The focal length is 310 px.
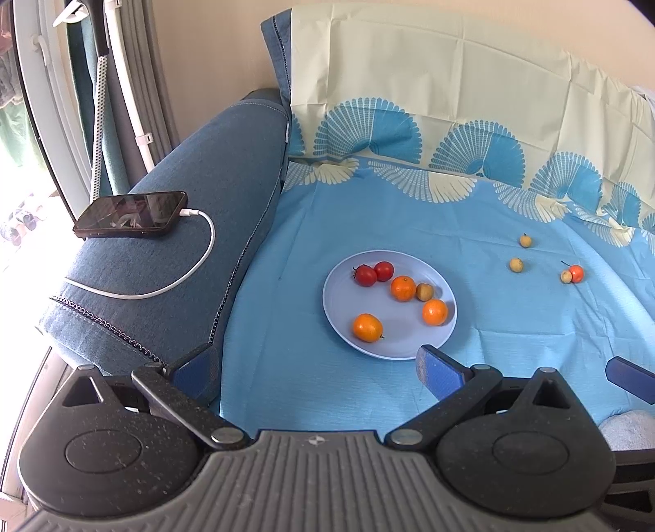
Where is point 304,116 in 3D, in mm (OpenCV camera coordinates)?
(-34, -364, 635)

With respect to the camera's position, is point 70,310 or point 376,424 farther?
point 376,424

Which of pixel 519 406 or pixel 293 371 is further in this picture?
pixel 293 371

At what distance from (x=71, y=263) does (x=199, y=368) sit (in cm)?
29.2

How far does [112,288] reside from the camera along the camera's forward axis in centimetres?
25.8

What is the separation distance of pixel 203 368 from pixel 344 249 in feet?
1.38

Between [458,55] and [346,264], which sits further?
[458,55]

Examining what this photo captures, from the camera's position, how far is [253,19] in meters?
0.62

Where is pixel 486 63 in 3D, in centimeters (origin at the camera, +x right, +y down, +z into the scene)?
(39.0, -49.1, 50.2)

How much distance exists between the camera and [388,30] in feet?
1.66

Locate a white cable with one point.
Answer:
[198, 264]

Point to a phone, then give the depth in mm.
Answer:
(131, 215), 316 mm

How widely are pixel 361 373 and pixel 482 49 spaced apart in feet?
2.39

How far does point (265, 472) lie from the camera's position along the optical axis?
49 mm

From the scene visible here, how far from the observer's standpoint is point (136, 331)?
0.25 m

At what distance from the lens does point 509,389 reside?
3.15 inches

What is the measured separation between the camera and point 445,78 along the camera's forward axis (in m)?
0.55

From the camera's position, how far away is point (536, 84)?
493 mm

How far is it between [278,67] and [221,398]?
0.72 meters
